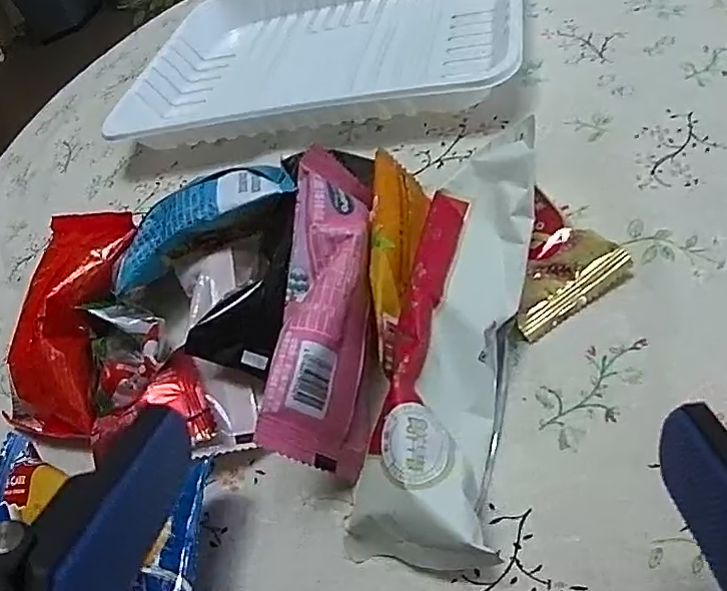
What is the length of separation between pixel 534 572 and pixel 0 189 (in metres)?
0.500

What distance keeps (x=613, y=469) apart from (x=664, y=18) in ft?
0.949

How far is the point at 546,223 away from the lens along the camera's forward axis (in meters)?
0.233

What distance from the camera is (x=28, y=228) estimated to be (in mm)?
402

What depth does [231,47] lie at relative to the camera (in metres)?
0.465

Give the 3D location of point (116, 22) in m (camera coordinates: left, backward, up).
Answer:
(1.016, -2.151, 1.061)

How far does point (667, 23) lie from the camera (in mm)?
318

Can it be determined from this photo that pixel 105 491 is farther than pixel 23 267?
No

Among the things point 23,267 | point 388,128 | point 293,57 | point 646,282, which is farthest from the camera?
point 293,57

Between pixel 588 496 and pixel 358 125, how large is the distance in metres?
0.242

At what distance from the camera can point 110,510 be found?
0.082 metres

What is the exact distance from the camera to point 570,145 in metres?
0.280

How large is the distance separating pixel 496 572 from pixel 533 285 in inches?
4.23

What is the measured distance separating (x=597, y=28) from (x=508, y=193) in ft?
0.635

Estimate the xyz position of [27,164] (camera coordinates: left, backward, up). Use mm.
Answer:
(296, -471, 106)

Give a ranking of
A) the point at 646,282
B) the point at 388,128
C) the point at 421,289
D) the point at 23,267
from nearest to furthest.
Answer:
1. the point at 421,289
2. the point at 646,282
3. the point at 388,128
4. the point at 23,267

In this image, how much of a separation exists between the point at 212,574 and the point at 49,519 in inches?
5.60

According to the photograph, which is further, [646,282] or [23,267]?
[23,267]

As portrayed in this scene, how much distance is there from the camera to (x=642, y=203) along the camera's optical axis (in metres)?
0.243

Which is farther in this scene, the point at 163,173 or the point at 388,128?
the point at 163,173

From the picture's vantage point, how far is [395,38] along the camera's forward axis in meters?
0.393

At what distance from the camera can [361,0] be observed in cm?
44.3

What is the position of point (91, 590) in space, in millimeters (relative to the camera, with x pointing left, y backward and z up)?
(39, -73, -42)
